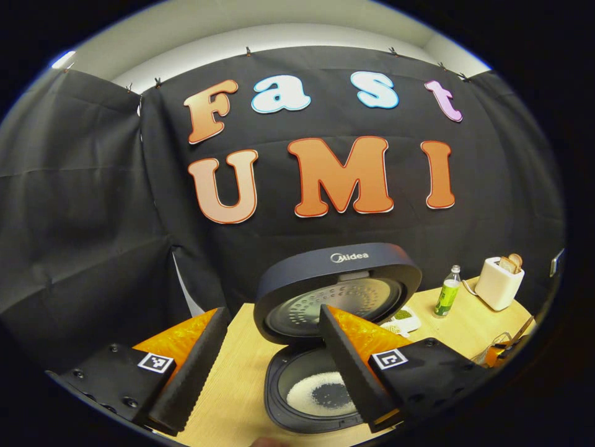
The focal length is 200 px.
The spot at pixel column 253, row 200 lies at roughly 29.2 inches from the camera.
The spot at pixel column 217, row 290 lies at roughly 38.1 inches from the camera.
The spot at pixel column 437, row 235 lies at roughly 25.5 inches from the camera.
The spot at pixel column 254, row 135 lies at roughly 26.9 inches from the camera.
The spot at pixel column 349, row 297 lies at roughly 9.9 inches from the camera.
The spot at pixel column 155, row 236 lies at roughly 29.6 inches from the camera.
